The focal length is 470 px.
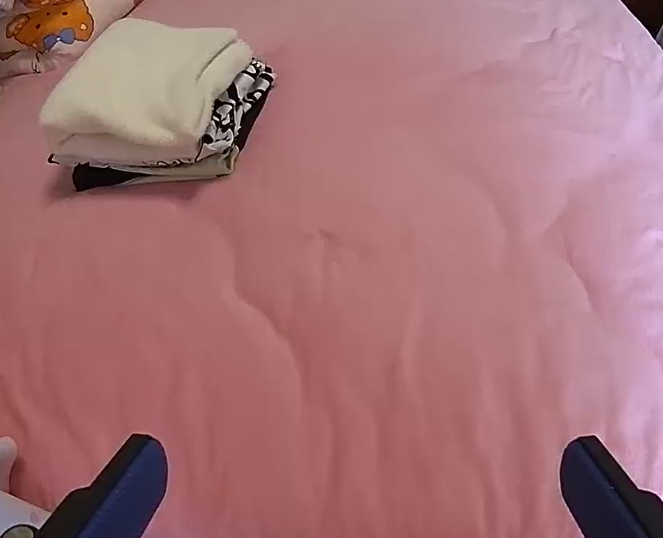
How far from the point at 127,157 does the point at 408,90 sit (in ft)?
1.59

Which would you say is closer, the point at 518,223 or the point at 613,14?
the point at 518,223

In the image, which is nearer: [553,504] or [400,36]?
[553,504]

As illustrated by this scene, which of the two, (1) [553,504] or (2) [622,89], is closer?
(1) [553,504]

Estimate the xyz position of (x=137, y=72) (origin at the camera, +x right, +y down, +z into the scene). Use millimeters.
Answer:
(-314, -323, 673)

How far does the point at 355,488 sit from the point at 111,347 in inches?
13.15

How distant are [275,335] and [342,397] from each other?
4.20 inches

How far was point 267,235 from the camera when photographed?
616 millimetres

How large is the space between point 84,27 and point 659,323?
1.34m

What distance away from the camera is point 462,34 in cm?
93.7

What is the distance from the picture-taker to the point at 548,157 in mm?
667

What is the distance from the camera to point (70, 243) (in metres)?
0.64

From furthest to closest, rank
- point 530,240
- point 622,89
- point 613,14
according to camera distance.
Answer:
1. point 613,14
2. point 622,89
3. point 530,240

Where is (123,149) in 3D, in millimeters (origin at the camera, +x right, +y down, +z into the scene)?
(-310, -183, 641)

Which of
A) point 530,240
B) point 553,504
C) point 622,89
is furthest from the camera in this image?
point 622,89

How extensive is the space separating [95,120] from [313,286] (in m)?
0.42

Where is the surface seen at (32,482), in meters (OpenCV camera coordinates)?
(-0.355, 0.239, 0.428)

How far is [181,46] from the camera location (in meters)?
0.72

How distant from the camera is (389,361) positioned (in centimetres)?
49.8

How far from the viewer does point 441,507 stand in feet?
1.32

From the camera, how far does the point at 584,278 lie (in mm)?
543

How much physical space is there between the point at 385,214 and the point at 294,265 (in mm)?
141

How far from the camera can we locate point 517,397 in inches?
18.17
